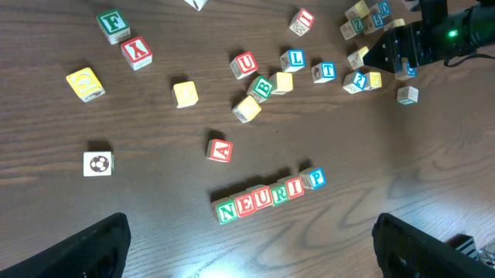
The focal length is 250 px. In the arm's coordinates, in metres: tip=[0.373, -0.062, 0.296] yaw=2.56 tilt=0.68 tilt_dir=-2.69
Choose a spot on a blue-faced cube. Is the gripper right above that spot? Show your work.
Blue-faced cube: at (292, 60)
Going straight down, the gripper lands at: (169, 183)
Error right in the image ~ 0.191 m
Error up in the image ~ 0.210 m
Image right, in the arm's axes = (cos(yaw), sin(yaw)) = (cos(2.56), sin(2.56)) = (-0.836, 0.549)
Image up, in the arm's axes = (-sin(yaw), cos(yaw)) = (-0.549, -0.836)
Move = error right * image right + error up * image up = 0.191 * (-0.836, 0.549) + 0.210 * (-0.549, -0.836) = (-0.275, -0.071) m
Target = tip + move = (0.373, -0.062) + (-0.275, -0.071) = (0.098, -0.133) m
Length of the move = sqrt((-0.275)**2 + (-0.071)**2) = 0.284 m
Lined up (within 0.02 m)? 0.284 >= 0.02, so no
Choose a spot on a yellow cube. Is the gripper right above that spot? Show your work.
Yellow cube: at (184, 93)
Going straight down, the gripper lands at: (169, 183)
Error right in the image ~ 0.012 m
Error up in the image ~ 0.130 m
Image right, in the arm's axes = (cos(yaw), sin(yaw)) = (cos(2.56), sin(2.56)) = (-0.836, 0.549)
Image up, in the arm's axes = (-sin(yaw), cos(yaw)) = (-0.549, -0.836)
Move = error right * image right + error up * image up = 0.012 * (-0.836, 0.549) + 0.130 * (-0.549, -0.836) = (-0.081, -0.102) m
Target = tip + move = (0.373, -0.062) + (-0.081, -0.102) = (0.292, -0.164) m
Length of the move = sqrt((-0.081)**2 + (-0.102)**2) = 0.130 m
Lined up (within 0.02 m)? 0.130 >= 0.02, so no
